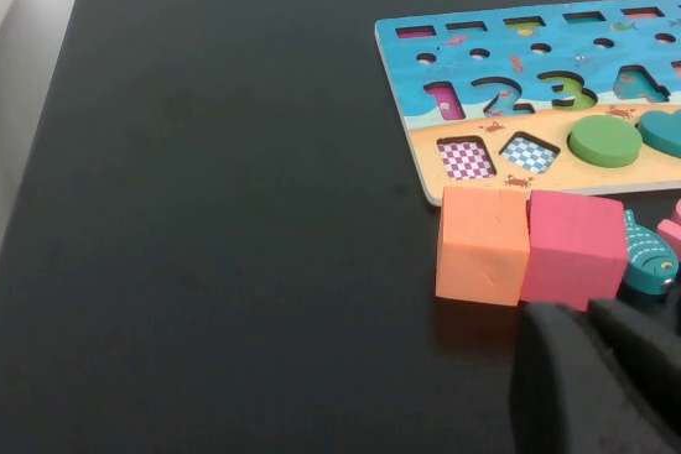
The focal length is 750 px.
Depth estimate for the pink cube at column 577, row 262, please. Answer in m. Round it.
0.32 m
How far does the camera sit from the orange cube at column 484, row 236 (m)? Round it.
0.33 m
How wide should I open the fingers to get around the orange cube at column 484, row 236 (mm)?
38 mm
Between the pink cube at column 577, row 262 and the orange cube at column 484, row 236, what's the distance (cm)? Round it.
4 cm
